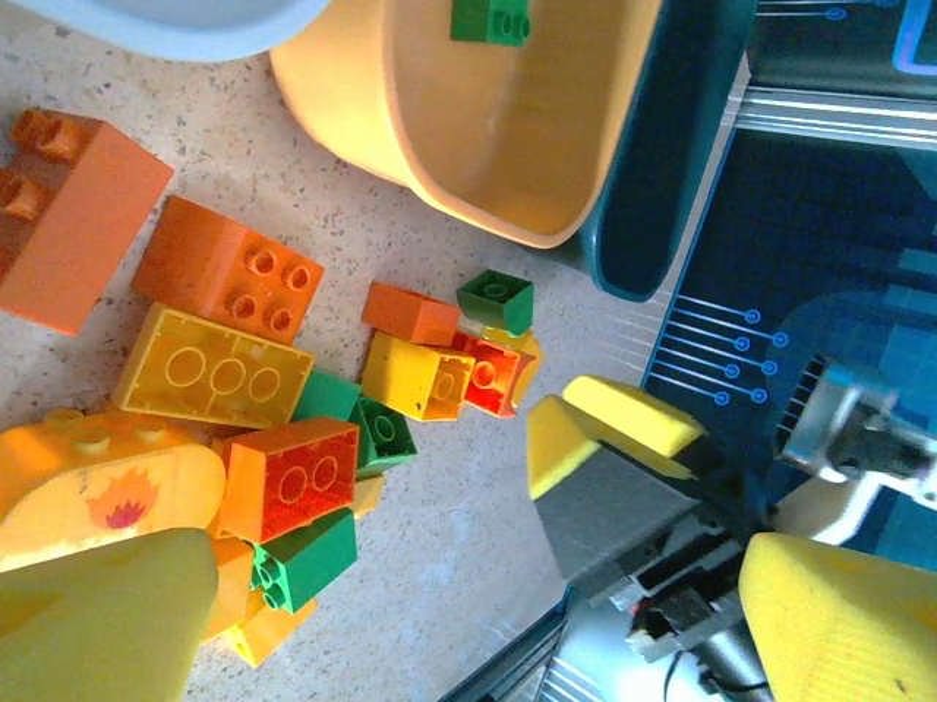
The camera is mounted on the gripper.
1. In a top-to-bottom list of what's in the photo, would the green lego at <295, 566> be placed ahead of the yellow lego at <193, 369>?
No.
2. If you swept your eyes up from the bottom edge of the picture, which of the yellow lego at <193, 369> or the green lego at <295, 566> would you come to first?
The green lego.
